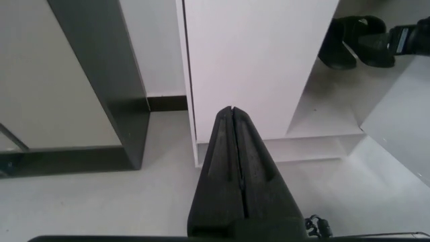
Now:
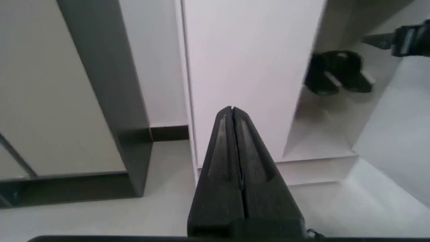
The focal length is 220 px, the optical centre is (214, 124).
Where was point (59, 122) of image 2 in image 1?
[43, 95]
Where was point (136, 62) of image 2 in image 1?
[129, 25]
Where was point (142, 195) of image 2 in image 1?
[140, 168]
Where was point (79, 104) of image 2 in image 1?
[63, 75]
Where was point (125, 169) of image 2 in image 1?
[120, 144]
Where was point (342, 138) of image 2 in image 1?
[350, 115]
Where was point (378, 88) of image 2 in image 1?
[400, 62]
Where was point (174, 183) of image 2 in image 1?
[172, 156]
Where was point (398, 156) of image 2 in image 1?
[410, 138]
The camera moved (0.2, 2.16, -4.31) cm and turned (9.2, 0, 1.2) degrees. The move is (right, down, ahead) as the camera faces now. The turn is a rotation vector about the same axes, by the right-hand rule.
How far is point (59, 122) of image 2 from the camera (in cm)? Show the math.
In image 1: (43, 95)
Lens distortion: small
Corrected for the turn = (43, 95) rotated by (-9.2, 0, -1.2) degrees = (44, 134)
Shift in x = 44 - 59 = -15 px
Pixels from centre = 44 - 214 = -170 px
Depth = (focal length * move right - pixels from centre * move ahead) / shift = (220 * 0.2 - (-170) * (-4.31)) / (-15) = (44 - 732.7) / (-15) = -688.7 / (-15) = 45.9 cm
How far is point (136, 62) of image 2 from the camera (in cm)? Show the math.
In image 1: (129, 25)
Lens distortion: small
Corrected for the turn = (129, 25) rotated by (-9.2, 0, -1.2) degrees = (132, 67)
Shift in y = 67 - 62 = 5 px, too small to triangulate
Depth by eye ~ 67.4 cm
